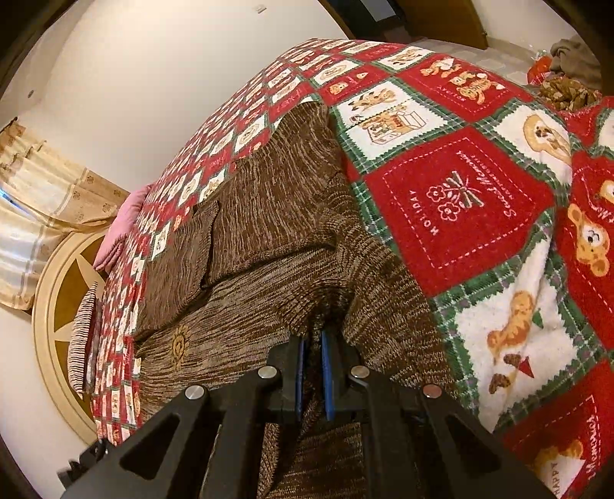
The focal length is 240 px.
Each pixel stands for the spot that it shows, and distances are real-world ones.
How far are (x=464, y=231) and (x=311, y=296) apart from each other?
8.8 centimetres

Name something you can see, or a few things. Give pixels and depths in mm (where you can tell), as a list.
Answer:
- curtain (34, 214)
- striped cloth (82, 338)
- floor (503, 62)
- sweater (250, 230): 205 mm
- pink pillow (122, 230): 1047 mm
- round headboard (57, 307)

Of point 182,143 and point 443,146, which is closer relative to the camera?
point 443,146

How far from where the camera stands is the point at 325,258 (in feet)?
0.47

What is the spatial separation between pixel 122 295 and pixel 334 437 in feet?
2.69

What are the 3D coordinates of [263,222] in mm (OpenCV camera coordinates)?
(-39, -36, 197)

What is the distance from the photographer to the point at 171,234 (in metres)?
0.42

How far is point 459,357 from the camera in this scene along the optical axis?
0.08 m

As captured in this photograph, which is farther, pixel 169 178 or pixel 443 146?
pixel 169 178

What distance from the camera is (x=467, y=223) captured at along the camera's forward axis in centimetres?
10.1

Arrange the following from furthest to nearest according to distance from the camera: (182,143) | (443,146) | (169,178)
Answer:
1. (182,143)
2. (169,178)
3. (443,146)

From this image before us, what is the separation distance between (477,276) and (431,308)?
0.092ft

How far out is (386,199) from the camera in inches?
5.41

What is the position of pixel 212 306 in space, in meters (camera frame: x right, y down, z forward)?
(-0.090, 0.039, 0.203)

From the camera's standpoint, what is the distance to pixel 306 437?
0.10 meters

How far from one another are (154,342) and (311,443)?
0.28 metres

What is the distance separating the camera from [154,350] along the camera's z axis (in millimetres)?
259

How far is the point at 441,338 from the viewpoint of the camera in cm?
9.0
